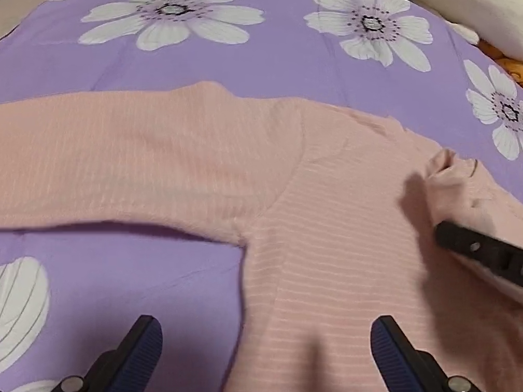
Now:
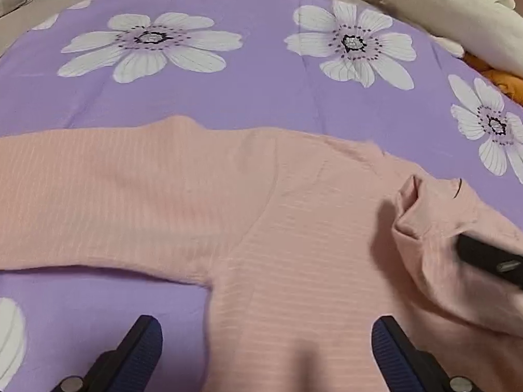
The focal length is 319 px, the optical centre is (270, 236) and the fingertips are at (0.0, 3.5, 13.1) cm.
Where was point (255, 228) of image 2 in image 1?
[286, 192]
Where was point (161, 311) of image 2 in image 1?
[196, 269]
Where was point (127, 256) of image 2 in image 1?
[162, 212]
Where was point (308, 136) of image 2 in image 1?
[333, 108]
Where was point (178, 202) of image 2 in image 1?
[210, 163]
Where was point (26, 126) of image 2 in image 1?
[47, 90]
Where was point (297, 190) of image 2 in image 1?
[325, 158]
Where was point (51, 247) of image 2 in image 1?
[79, 204]
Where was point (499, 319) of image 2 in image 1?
[514, 292]
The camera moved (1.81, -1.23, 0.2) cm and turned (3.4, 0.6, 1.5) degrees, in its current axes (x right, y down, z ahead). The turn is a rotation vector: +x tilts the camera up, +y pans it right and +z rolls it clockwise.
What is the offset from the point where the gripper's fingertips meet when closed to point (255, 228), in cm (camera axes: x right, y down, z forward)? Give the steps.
In image 1: (286, 192)
Lens distortion: small
With the camera's turn undone = (286, 192) rotated by (-3.4, -0.6, -1.5) degrees = (282, 211)
Parallax in x = 282 - 255 = 27 px
Pixels from centre = 282 - 270 = 12 px
Depth = (focal length * move right - pixels from centre * move ahead) / parallax = (319 * 1.81 - 12 * 0.2) / 27 = (577.39 - 2.4) / 27 = 574.99 / 27 = 21.3 cm
Right of the camera = (x - centre x) * depth / focal length = (255 - 270) * 21.3 / 319 = -1.0 cm
Down from the camera = (y - centre y) * depth / focal length = (228 - 236) * 21.3 / 319 = -0.5 cm
From the fingertips = (right, down, depth) - fingertips = (-1.0, -0.5, 21.3) - (0.0, 3.5, 13.1) = (-1.0, -4.0, 8.2) cm
Is that point where the fingertips would close? no
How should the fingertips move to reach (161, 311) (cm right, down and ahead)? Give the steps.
In image 1: (196, 269)
Lens distortion: too large to triangulate
Estimated depth: about 16.4 cm
Right of the camera: about -6.0 cm
Down from the camera: about 4.1 cm
From the fingertips = (right, down, depth) - fingertips = (-6.0, 4.1, 16.4) - (0.0, 3.5, 13.1) = (-6.0, 0.6, 3.3) cm
Is that point where the fingertips would close? no
